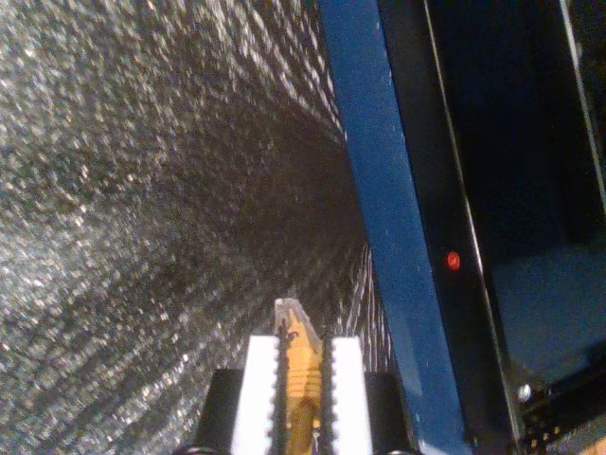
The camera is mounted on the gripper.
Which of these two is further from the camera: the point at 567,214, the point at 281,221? The point at 567,214.
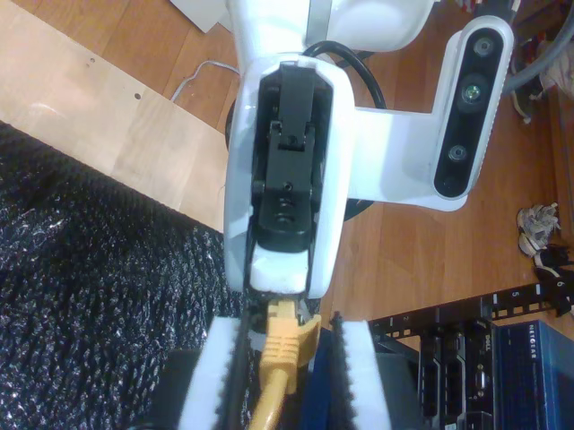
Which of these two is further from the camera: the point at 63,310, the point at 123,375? The point at 63,310.
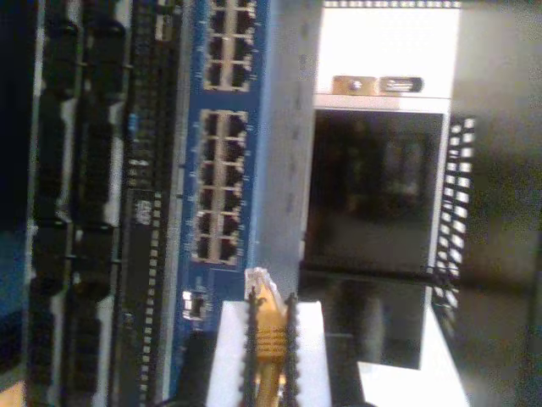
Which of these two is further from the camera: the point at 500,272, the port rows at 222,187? The point at 500,272.
